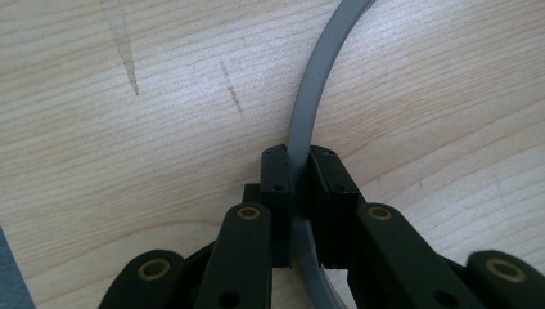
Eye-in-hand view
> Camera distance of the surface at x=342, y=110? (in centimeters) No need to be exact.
It's 11 centimeters away.
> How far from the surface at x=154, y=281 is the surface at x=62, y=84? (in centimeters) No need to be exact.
Just about 10 centimeters.
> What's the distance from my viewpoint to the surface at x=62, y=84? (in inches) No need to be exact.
4 inches or so.
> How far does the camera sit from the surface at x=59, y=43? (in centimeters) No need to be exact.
Looks like 11 centimeters.
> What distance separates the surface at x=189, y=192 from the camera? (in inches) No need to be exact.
I'd estimate 4 inches.
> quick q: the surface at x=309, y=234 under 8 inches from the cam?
Yes.
